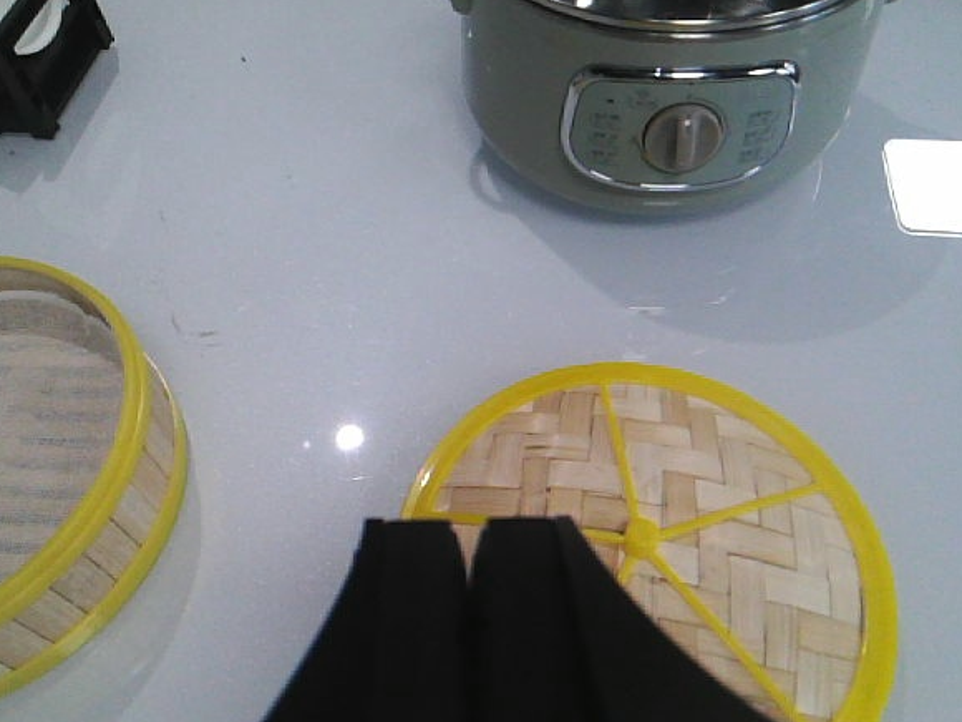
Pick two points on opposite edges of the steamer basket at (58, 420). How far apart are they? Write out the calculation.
Actual span: about 19.0 cm
Edge pixels: (61, 271), (61, 659)
Span in the image = 659 - 271 = 388 px
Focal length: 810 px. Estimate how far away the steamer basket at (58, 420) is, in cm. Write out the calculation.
Depth = focal length * actual span / span in the image = 810 * 19.0 / 388 = 39.7 cm
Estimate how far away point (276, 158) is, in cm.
56.9
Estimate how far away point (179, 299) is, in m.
0.500
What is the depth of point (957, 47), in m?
0.597
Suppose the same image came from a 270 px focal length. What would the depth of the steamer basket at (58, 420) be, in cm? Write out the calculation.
Depth = focal length * actual span / span in the image = 270 * 19.0 / 388 = 13.2 cm
